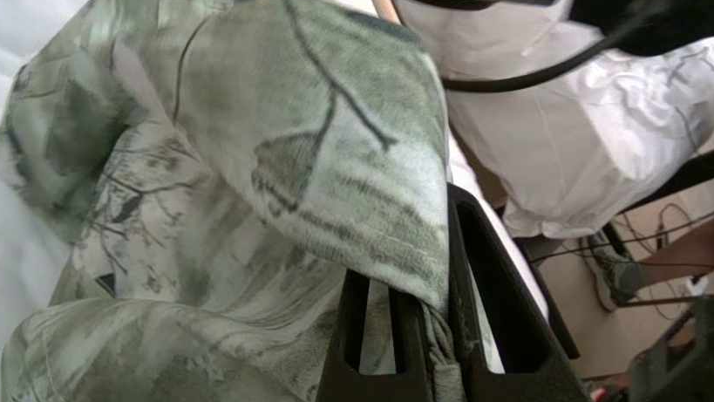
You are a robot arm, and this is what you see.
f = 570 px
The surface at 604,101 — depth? 41.6 inches
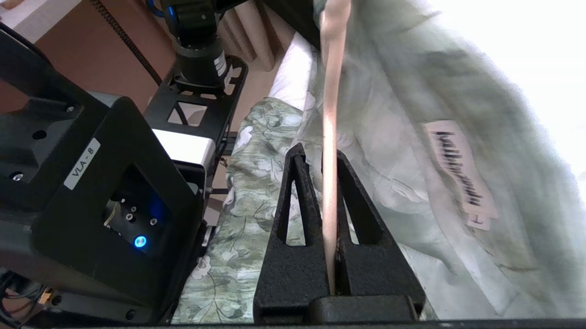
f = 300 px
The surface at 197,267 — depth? 14.4 inches
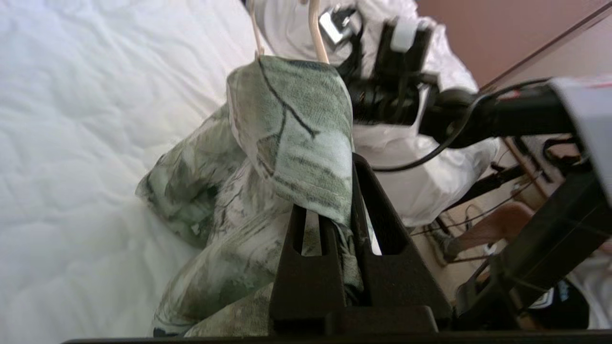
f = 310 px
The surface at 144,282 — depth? 15.0 inches
